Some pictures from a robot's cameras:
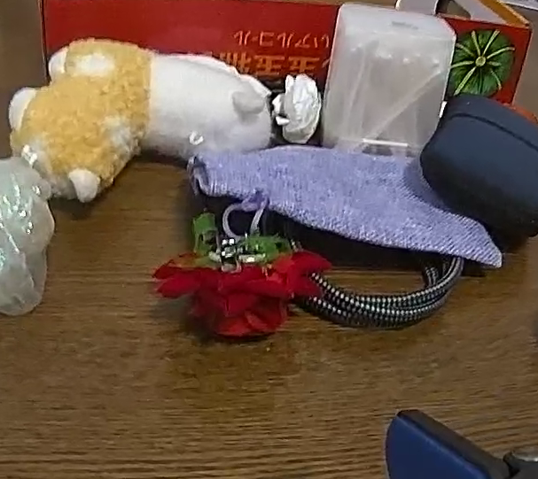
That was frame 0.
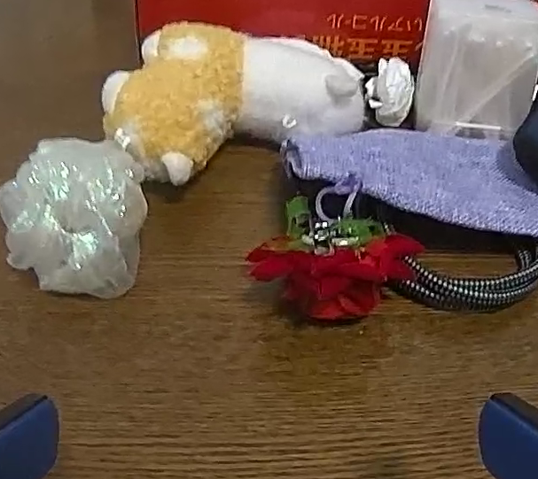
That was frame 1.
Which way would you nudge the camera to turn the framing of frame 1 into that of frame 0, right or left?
right

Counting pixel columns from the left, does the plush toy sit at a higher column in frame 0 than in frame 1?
no

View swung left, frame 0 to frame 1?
yes

